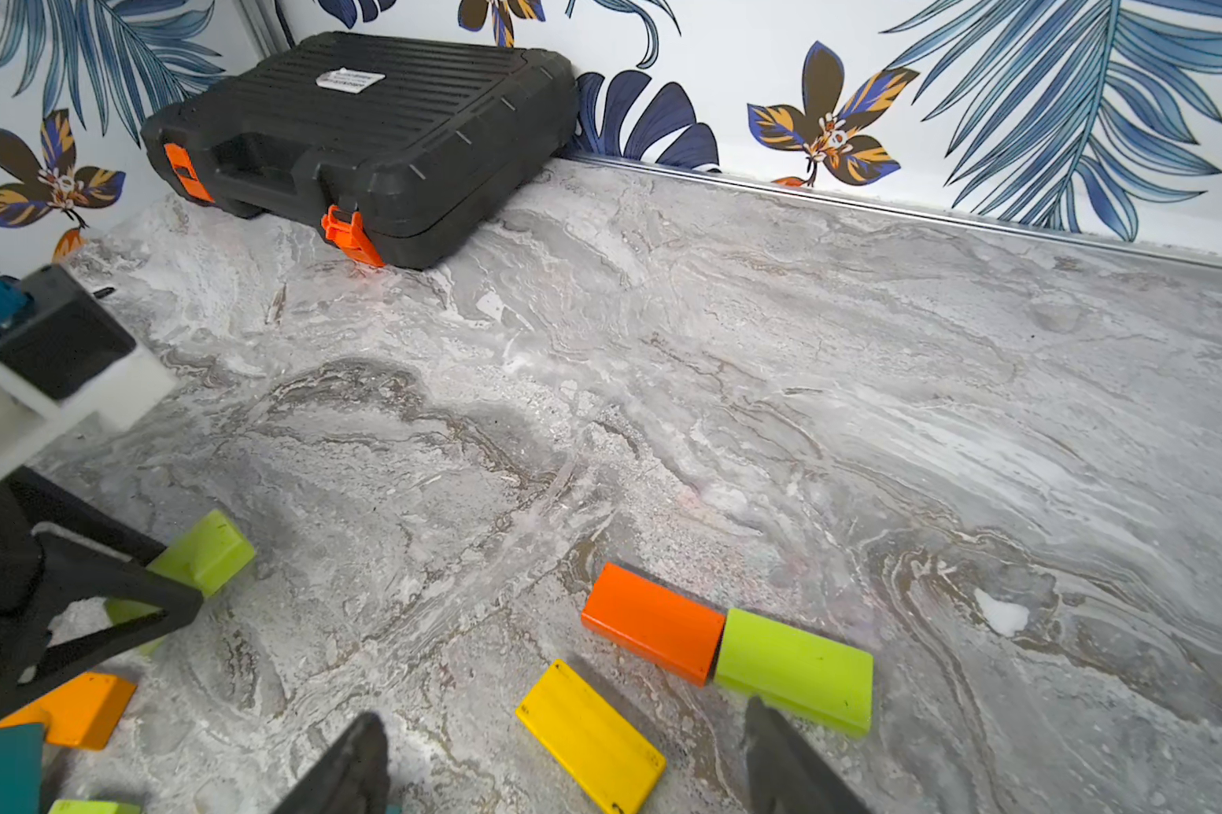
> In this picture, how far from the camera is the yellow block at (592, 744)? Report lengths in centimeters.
21.5 cm.
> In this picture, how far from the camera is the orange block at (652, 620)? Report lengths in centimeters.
24.1 cm.
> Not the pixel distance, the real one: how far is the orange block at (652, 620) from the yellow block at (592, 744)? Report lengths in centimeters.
5.5 cm.
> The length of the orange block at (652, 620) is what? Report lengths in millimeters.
61 mm.
